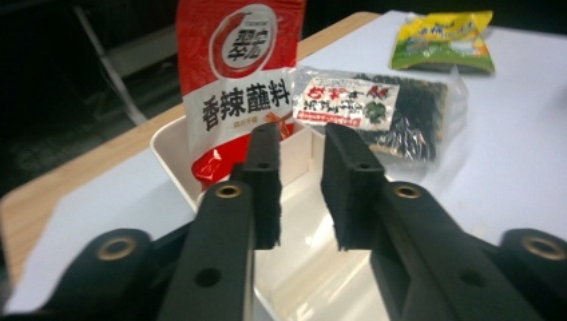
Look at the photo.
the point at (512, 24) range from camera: 578 millimetres
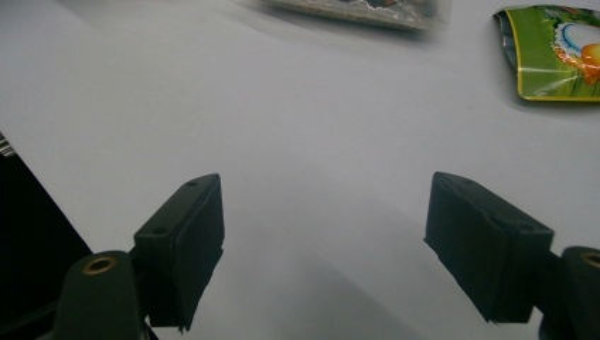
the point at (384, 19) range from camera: 239 millimetres
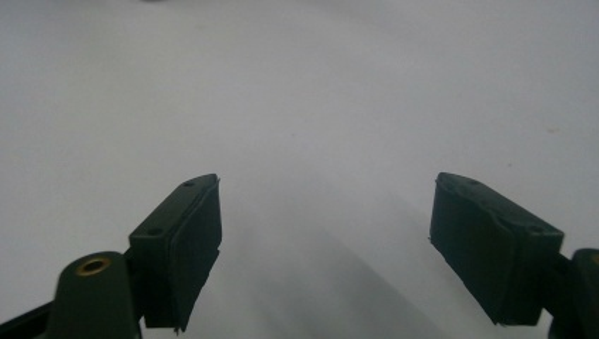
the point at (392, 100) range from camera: 185 millimetres
